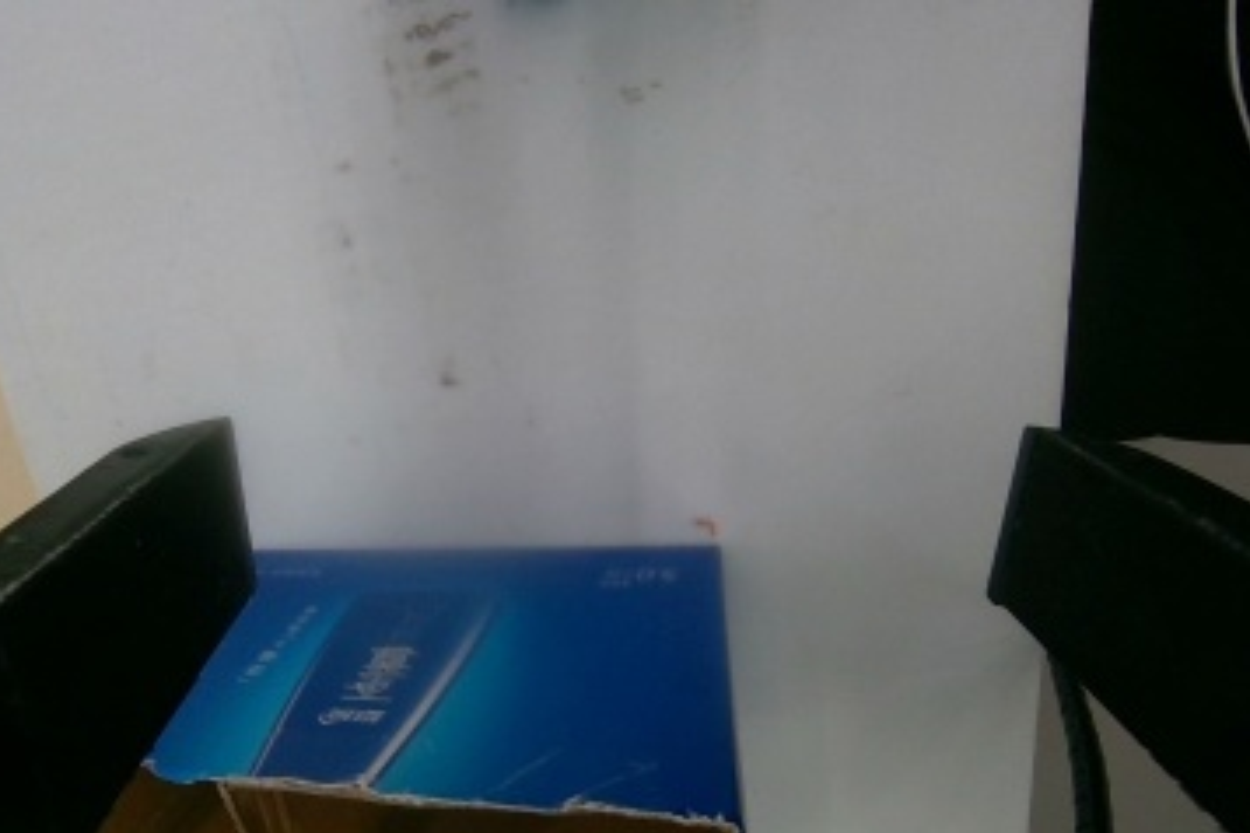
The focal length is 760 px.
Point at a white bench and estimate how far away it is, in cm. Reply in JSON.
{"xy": [589, 316], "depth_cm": 33.0}
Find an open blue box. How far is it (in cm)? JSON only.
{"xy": [502, 673], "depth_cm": 27.0}
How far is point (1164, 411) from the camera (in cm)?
39.4
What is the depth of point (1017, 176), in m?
0.286
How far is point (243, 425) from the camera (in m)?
0.378
